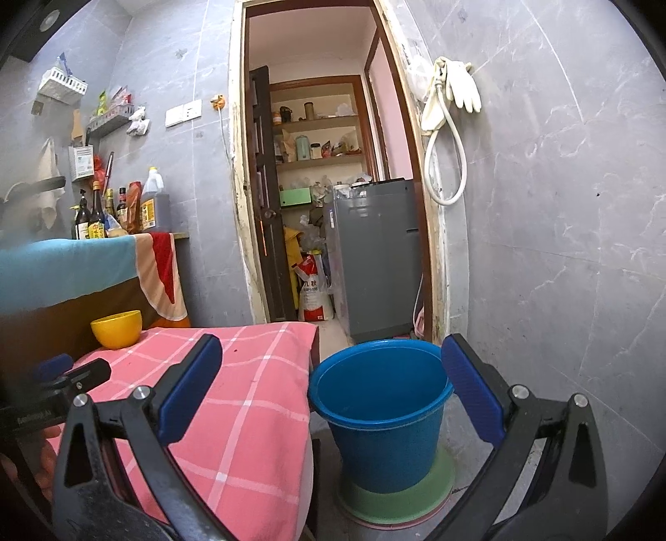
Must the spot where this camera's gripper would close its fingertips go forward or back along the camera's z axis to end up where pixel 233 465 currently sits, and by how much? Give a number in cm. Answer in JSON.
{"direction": "forward", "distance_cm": 4.2}

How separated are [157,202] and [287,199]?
4.262 ft

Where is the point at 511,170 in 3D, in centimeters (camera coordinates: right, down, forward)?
(52.0, -26.7, 55.3)

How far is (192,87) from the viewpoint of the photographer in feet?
2.48

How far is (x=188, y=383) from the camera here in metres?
0.07

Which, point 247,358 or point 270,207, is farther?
point 270,207

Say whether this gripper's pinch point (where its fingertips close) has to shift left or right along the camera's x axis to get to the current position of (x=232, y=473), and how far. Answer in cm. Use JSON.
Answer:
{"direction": "left", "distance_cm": 8.9}

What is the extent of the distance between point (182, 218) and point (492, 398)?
100.2 cm

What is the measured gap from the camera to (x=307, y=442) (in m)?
0.23

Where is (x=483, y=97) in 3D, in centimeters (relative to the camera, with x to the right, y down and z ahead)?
(48.5, -52.3, 55.9)

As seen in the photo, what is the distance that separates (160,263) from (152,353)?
35.1 cm

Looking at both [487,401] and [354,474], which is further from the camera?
[354,474]

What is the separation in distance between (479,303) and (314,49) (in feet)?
7.54

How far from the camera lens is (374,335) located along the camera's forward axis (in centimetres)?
132.9

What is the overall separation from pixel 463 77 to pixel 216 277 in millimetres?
1093

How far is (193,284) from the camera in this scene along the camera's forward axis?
34.35 inches

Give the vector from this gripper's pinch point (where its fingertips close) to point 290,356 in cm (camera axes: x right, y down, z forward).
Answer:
(-5.8, 10.1, 23.5)

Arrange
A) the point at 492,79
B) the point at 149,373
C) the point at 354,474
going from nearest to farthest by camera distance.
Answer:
the point at 149,373
the point at 354,474
the point at 492,79

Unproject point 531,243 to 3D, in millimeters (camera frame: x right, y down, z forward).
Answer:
(547, -58, 527)

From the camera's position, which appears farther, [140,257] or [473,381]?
[140,257]

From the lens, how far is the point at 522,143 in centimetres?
47.4

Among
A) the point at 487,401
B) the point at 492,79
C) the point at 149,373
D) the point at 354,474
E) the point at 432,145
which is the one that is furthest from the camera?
the point at 432,145

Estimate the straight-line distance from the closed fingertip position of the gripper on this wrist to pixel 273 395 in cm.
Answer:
18.9

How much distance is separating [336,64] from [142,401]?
8.529ft

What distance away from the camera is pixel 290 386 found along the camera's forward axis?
0.29 meters

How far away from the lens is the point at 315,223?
179.8cm

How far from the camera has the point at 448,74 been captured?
0.58 metres
